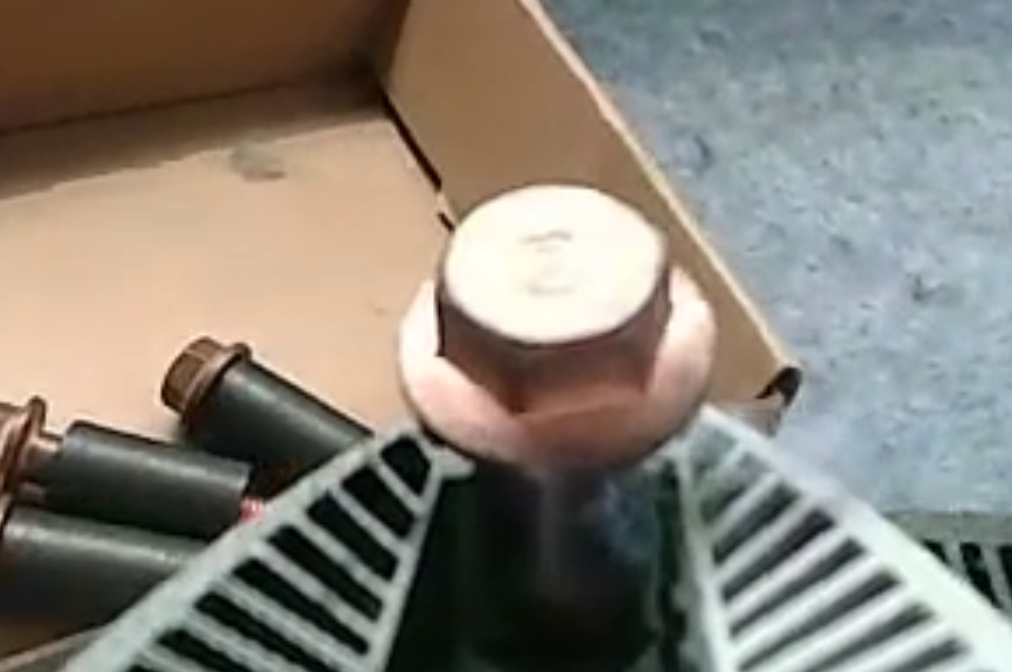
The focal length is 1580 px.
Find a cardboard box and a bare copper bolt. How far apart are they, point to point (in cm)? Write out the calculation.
Cardboard box: at (64, 155), depth ≈ 35.0 cm
Bare copper bolt: at (555, 348), depth ≈ 10.3 cm
Gap across the image ≈ 11.7 cm
Depth gap = 35.0 - 10.3 = 24.7 cm
Distance = √(gap across the image² + depth gap²) = √(11.7² + 24.7²) = 27.3 cm
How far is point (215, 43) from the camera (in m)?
0.36
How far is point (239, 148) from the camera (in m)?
0.36
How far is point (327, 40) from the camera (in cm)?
38.0
